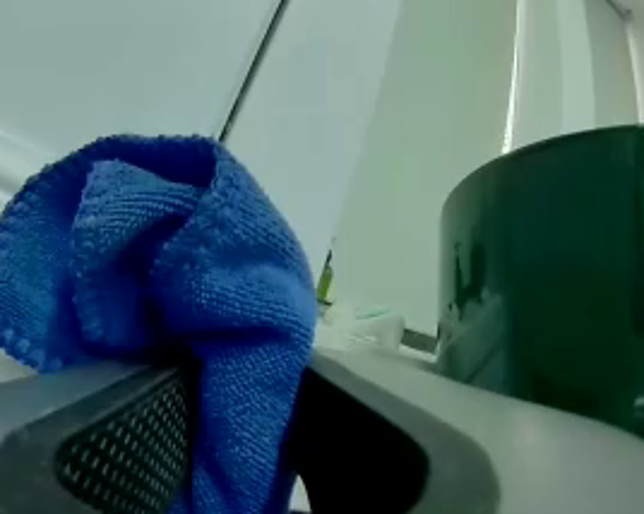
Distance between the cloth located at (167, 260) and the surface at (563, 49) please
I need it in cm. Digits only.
162.0
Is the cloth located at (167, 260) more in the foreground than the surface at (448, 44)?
yes
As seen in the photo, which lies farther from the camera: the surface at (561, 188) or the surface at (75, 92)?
surface at (561, 188)
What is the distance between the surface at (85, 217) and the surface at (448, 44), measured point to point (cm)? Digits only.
136.2
